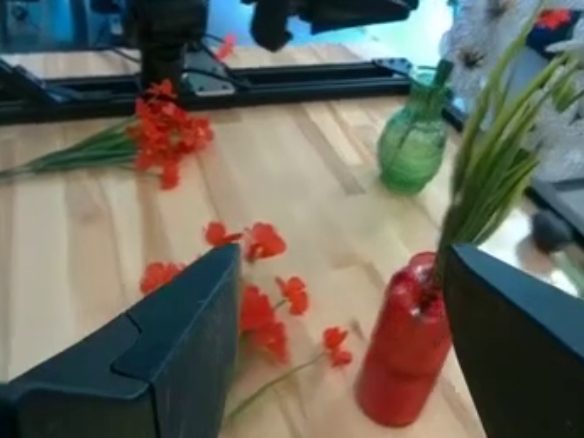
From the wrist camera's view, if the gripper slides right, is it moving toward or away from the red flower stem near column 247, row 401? away from
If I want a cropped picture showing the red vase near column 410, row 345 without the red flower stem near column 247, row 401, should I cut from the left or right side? left
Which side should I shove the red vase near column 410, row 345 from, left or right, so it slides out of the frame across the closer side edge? left
